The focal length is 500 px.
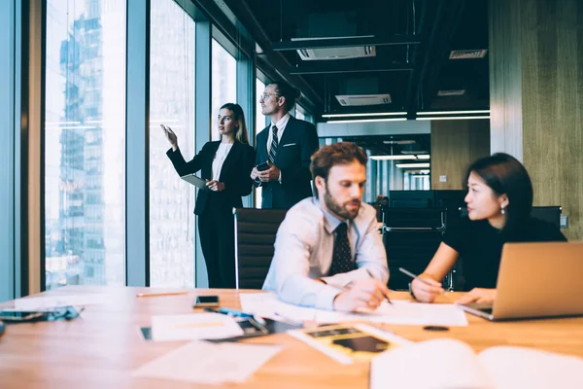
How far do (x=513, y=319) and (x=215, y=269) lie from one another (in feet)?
7.57

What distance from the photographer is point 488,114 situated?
922cm

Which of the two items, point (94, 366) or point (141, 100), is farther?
point (141, 100)

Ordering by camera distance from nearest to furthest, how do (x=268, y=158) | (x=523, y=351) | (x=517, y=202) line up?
(x=523, y=351) → (x=517, y=202) → (x=268, y=158)

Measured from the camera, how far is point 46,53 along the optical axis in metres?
2.70

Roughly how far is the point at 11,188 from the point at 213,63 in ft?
10.7

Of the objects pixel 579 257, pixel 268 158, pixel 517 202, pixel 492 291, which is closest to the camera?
pixel 579 257

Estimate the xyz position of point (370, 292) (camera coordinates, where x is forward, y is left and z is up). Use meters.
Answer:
(1.39, -0.22, -0.27)

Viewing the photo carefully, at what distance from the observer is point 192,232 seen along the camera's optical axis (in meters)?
4.76

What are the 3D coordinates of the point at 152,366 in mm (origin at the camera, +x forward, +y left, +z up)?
(977, 273, -335)

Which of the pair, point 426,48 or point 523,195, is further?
point 426,48

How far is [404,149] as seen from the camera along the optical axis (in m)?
17.4

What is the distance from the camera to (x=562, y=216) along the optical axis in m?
3.81

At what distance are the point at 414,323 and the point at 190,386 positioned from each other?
66 cm

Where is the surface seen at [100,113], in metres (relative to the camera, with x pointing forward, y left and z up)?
(3.39, 1.29, 0.55)

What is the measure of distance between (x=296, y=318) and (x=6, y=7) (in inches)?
87.3

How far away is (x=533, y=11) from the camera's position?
3.92 meters

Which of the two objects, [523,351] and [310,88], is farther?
[310,88]

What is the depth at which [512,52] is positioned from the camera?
13.6ft

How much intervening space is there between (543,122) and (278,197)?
215 centimetres

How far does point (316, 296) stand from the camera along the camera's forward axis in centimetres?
149

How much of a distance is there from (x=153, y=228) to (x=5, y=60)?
6.02 feet

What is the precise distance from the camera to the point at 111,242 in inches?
142
